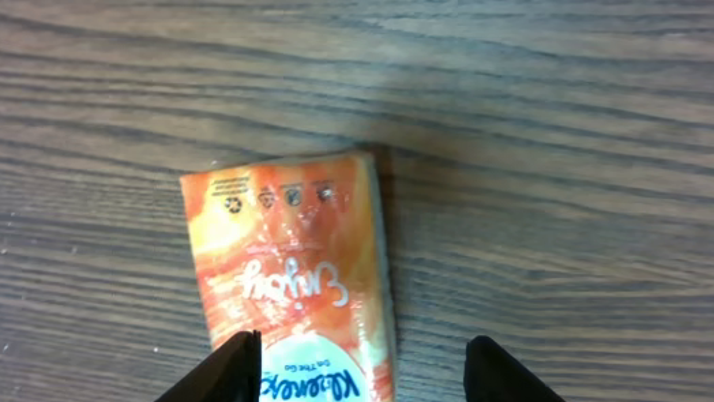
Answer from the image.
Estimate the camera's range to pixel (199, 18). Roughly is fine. 138 mm
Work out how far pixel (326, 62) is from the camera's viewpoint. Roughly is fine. 135 mm
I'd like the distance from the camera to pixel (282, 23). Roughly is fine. 135 mm
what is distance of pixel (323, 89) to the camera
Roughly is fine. 136 mm
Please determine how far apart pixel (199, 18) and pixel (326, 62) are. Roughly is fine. 43 mm
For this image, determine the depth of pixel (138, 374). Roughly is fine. 161 mm
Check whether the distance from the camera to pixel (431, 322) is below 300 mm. yes
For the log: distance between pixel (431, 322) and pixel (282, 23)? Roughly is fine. 105 mm
